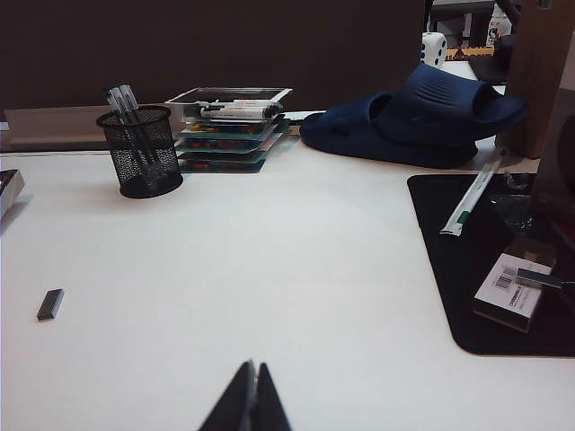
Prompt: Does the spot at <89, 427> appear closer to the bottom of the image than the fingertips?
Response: yes

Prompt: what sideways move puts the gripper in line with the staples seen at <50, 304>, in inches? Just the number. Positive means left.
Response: 8.0

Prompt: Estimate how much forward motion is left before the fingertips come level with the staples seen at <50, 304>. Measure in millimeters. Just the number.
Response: 193

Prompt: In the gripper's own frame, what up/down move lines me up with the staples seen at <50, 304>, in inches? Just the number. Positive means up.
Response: -6.6

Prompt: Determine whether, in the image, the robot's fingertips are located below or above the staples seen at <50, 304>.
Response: below

